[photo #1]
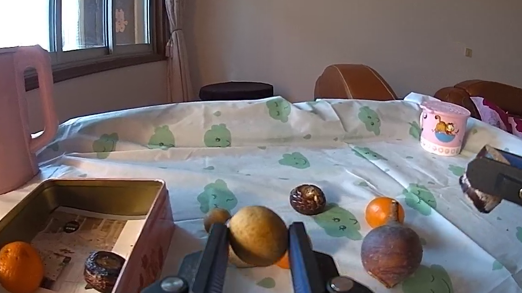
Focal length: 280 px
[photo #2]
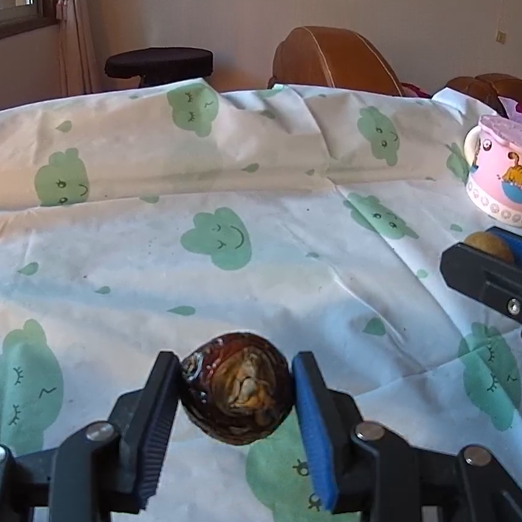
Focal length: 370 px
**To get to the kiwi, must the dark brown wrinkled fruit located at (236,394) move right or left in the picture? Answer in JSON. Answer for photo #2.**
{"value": "right"}

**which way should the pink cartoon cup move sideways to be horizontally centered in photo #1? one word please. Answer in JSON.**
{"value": "left"}

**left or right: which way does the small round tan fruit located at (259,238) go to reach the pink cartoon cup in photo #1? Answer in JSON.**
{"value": "right"}

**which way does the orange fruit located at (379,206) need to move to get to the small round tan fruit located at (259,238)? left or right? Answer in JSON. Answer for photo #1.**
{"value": "left"}

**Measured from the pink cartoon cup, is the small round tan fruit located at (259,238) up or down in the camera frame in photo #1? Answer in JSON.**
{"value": "down"}

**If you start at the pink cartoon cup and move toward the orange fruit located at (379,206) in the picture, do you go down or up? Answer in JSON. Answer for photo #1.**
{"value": "down"}

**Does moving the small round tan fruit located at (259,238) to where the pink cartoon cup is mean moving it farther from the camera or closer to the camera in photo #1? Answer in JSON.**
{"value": "farther"}

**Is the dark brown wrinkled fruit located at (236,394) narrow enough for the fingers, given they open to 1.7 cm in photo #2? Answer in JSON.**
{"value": false}

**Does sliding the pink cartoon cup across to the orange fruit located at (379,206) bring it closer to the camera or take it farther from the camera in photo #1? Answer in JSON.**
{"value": "closer"}

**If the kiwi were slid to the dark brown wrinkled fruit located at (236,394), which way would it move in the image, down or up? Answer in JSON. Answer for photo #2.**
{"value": "down"}

